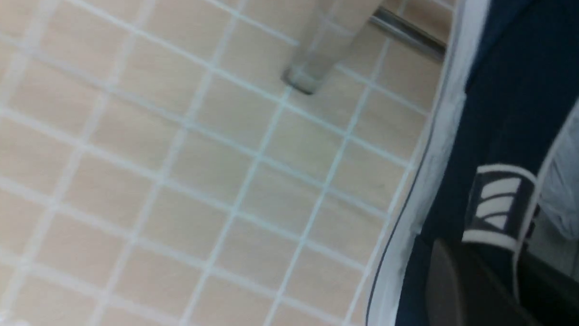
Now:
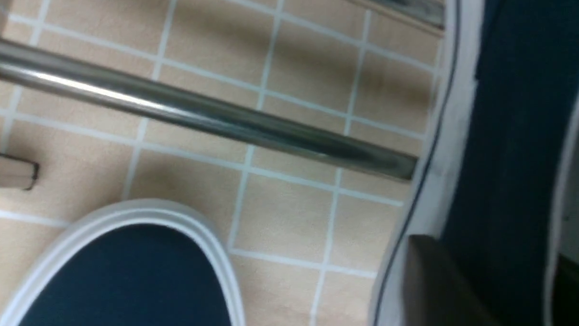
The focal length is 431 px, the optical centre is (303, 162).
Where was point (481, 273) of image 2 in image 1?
on the gripper
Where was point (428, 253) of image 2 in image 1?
on the gripper
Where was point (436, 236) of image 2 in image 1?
on the gripper
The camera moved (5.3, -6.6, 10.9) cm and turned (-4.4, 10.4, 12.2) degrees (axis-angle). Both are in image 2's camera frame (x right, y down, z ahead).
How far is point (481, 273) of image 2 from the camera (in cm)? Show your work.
In image 1: it moves with the camera, so can't triangulate
Depth ≈ 10.0 cm
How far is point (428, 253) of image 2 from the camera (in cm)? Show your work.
In image 1: it moves with the camera, so can't triangulate
Depth ≈ 10.4 cm
